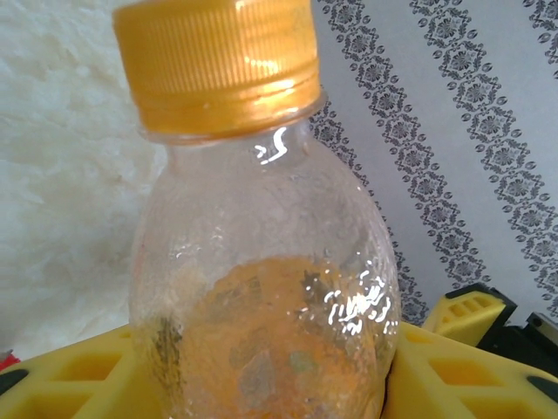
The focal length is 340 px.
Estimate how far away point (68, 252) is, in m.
0.297
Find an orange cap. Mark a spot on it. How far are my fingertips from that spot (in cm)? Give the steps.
Where the fingertips would meet: pixel (276, 337), depth ≈ 9.4 cm
Orange cap: pixel (218, 61), depth ≈ 6.8 cm
Forward = object depth − fingertip depth = 6.8 − 9.4 = -2.6 cm
Right of the fingertips ≈ -1.2 cm
Down from the fingertips ≈ -6.4 cm
Distance = √(forward² + right² + down²) = √((-2.6)² + (-1.2)² + (-6.4)²) = 7.0 cm
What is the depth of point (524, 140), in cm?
56.3
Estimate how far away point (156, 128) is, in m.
0.077
